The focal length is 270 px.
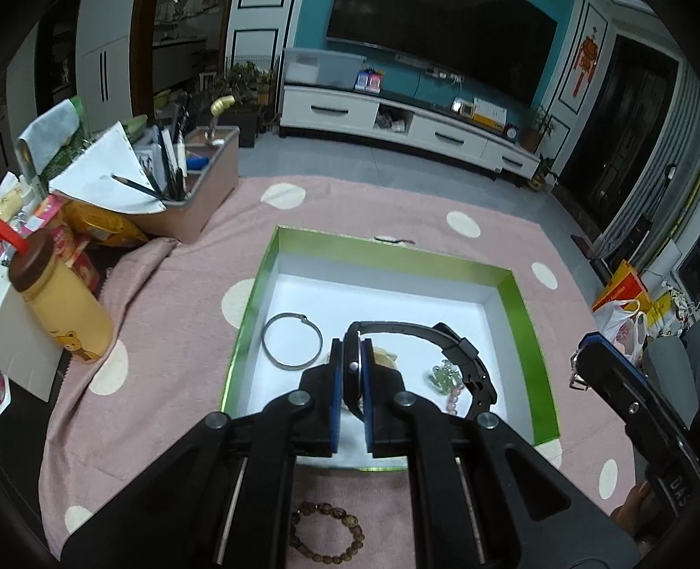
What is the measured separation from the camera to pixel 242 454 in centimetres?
6.3

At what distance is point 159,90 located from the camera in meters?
1.758

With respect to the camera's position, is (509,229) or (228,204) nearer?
(228,204)

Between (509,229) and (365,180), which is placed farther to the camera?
(365,180)

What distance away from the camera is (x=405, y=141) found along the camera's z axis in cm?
163.4

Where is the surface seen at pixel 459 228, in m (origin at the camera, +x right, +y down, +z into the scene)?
(0.197, -0.087, 0.451)

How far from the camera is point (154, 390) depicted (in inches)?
7.36

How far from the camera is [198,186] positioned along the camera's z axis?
28.3 cm

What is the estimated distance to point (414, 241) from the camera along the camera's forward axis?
0.400 metres

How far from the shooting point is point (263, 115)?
1.503m

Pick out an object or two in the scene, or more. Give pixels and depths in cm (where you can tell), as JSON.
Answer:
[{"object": "tan bottle", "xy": [57, 301]}, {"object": "silver bangle", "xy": [292, 347]}, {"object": "pink dotted cloth", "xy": [183, 306], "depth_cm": 25.3}, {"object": "brown bead bracelet", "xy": [328, 538]}, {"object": "pink organizer", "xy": [205, 197], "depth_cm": 31.3}, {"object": "black watch", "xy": [460, 352], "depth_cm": 12.3}]

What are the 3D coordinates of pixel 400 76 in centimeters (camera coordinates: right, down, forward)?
(36.7, -144.7, 152.4)

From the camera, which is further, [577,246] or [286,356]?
[577,246]

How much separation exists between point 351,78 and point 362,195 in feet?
4.582

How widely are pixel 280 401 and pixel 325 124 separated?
1778 millimetres

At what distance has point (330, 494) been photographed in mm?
168

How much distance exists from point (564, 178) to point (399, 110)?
200.8 centimetres

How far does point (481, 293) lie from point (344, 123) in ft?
5.207
